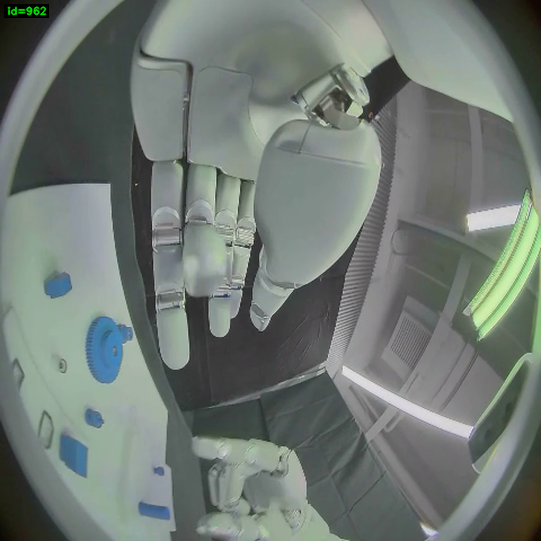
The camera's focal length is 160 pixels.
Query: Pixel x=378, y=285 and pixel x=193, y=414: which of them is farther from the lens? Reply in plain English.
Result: Farther: pixel x=378, y=285
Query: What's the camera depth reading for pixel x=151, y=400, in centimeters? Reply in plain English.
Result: Somewhere near 18.0 cm.
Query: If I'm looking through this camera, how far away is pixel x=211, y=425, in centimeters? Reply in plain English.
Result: It's roughly 82.2 cm from the lens.
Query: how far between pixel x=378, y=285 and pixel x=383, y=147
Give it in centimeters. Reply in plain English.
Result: The distance is about 116.1 cm.
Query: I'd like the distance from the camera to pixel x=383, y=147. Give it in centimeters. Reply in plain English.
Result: The depth is 97.3 cm.
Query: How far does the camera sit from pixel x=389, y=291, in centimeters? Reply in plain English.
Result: Around 162.4 cm.
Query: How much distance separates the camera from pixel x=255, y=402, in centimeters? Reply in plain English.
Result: The camera is 101.3 cm from pixel x=255, y=402.
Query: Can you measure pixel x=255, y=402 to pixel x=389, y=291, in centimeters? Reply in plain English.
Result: That's roughly 188.7 cm.
